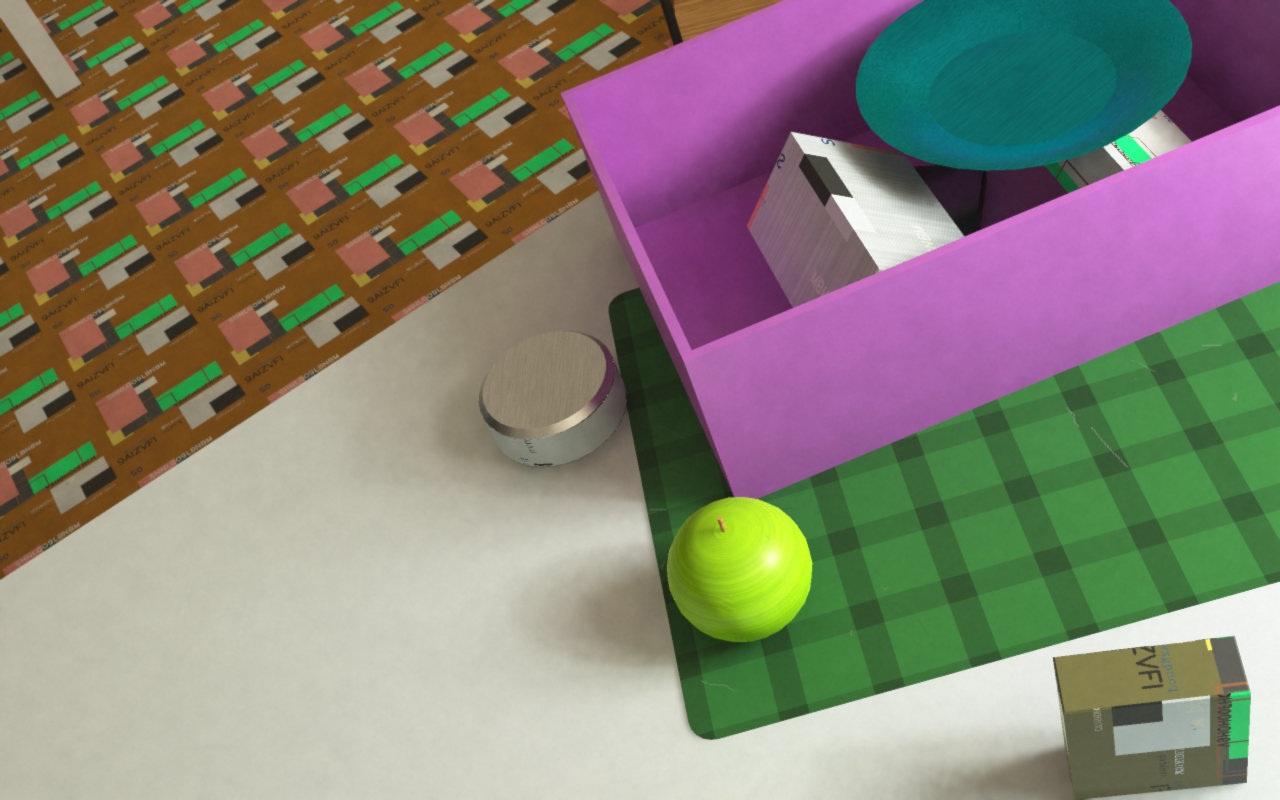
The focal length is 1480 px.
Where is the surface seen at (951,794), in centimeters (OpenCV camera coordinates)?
(14.3, 18.1, 67.7)

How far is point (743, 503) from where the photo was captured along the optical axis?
0.739 metres

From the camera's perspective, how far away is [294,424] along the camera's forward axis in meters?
0.966

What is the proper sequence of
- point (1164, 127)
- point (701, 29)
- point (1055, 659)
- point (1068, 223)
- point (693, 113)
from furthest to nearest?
point (701, 29), point (693, 113), point (1164, 127), point (1068, 223), point (1055, 659)

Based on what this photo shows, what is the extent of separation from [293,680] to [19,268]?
182.3 cm

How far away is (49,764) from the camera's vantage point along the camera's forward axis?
2.738ft

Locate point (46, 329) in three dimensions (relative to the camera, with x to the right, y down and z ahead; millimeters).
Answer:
(-915, -109, 2280)

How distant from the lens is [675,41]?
229.4 centimetres

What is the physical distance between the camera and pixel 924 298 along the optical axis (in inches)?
29.53

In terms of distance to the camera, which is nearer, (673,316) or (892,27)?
(673,316)

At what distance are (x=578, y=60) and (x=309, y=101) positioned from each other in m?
0.484

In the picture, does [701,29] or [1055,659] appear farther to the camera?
[701,29]

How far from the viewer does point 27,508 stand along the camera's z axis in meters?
2.017

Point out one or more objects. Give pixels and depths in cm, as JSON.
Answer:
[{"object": "can", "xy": [553, 398], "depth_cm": 86.4}, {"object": "box", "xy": [1155, 717], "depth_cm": 60.4}]

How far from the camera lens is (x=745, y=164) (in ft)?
3.230

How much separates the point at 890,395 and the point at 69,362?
1726 millimetres

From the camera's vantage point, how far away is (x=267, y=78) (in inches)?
102.07

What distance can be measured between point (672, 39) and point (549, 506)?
1.568m
